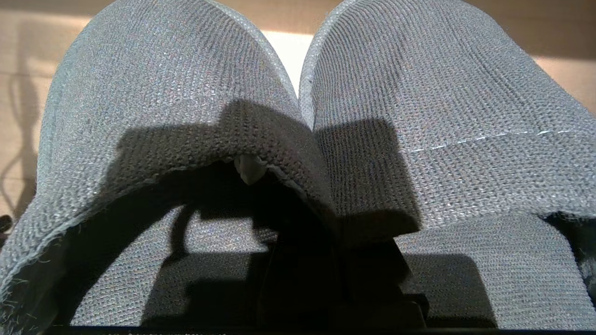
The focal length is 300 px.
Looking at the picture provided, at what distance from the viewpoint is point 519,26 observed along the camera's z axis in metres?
0.56

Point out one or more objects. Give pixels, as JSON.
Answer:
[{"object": "slippers", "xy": [298, 116]}]

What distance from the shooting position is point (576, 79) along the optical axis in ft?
1.85

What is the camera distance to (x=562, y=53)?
56.4 centimetres

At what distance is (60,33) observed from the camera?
55.9 centimetres

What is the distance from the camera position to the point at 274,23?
1.842 ft

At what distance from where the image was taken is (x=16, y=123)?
55.7cm

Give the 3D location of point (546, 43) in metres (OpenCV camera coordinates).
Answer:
(0.472, -0.239, 0.564)

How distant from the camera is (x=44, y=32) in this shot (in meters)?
0.56

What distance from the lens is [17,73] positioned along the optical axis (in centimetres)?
55.8
